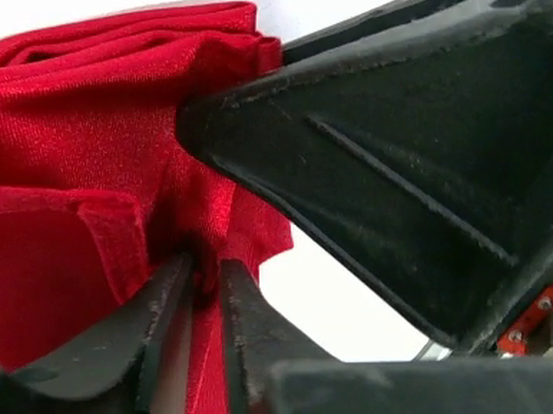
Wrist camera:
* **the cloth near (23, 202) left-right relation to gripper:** left
